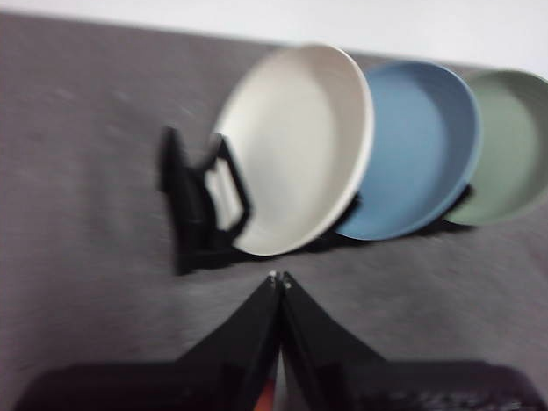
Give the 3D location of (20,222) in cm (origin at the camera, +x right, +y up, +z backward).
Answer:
(-22.8, -1.5, -36.4)

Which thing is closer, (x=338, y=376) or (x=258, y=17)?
(x=338, y=376)

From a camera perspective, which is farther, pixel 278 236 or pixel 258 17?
pixel 258 17

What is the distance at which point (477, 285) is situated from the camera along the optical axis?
475 millimetres

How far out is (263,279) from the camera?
40.0 cm

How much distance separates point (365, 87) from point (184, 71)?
37.5 centimetres

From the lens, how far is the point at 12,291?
321 millimetres

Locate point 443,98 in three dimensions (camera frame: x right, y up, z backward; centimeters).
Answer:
(17.4, 10.9, -40.8)

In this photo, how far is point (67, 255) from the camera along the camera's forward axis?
35.5 centimetres

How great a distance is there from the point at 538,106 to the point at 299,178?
31.2 centimetres

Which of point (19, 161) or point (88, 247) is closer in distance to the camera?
point (88, 247)

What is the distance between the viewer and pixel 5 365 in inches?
11.21

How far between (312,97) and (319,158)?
64 mm

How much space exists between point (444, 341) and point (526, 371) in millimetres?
93

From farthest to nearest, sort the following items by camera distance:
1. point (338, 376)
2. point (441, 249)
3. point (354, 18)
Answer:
point (354, 18), point (441, 249), point (338, 376)

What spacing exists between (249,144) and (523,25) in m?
0.878

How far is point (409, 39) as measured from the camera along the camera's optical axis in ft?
2.871

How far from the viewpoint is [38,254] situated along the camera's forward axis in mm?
348

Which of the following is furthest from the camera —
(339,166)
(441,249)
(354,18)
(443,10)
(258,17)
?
(443,10)

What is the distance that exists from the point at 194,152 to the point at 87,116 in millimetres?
131

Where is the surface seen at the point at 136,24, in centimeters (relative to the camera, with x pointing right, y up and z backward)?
(-22.4, 29.6, -65.8)

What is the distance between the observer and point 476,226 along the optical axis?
55.6 cm

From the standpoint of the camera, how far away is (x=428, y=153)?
40.9cm
